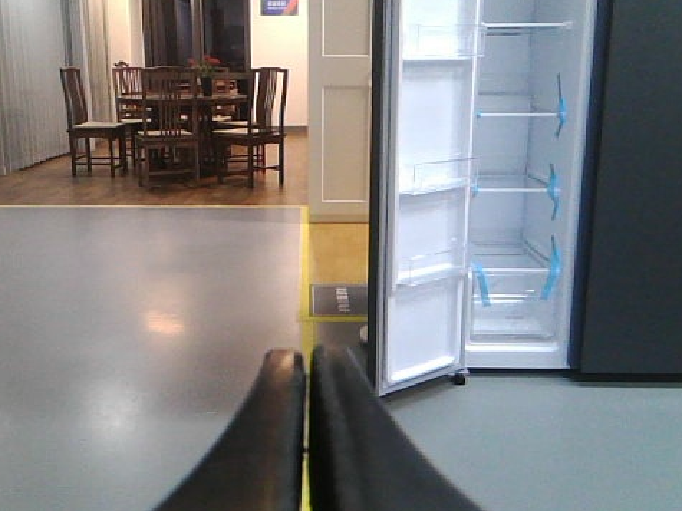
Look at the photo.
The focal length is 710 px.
<question>Is the spot at pixel (625, 240) farther from the camera than the spot at pixel (531, 95)?</question>
<answer>no</answer>
<question>Say the depth of the spot at pixel (106, 474). No need to be exact.</question>
<answer>1.8 m</answer>
<question>Relative to the spot at pixel (659, 190), how far back does the spot at pixel (98, 266) sit? No need to be exact.</question>
<answer>1.5 m</answer>
<question>How far does the spot at pixel (475, 429) lie from the point of view of this shot? No need to be exact.</question>
<answer>2.1 m</answer>
<question>What's the z-distance of the spot at pixel (488, 168) from the camera? No need to be exact.</question>
<answer>2.7 m</answer>
<question>Give an estimate of the distance between the spot at pixel (488, 168) and the spot at pixel (106, 474). No need to be exact.</question>
<answer>1.7 m</answer>
